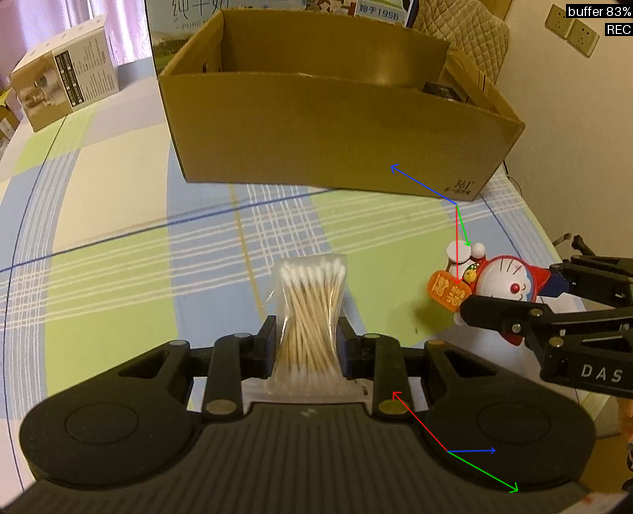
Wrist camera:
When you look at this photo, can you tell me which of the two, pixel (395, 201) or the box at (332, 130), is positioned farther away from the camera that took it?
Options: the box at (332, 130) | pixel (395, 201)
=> pixel (395, 201)
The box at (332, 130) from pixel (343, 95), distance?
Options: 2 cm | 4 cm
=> 4 cm
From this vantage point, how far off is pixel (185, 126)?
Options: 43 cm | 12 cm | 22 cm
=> 22 cm
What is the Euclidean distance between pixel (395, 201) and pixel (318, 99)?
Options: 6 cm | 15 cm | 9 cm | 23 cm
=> 15 cm
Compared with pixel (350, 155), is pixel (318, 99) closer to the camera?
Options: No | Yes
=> Yes
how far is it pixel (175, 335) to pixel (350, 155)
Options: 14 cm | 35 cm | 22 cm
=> 22 cm
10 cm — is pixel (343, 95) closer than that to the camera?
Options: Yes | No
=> No
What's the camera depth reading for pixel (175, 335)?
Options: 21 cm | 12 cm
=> 21 cm
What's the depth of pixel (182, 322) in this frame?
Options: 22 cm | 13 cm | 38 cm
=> 22 cm
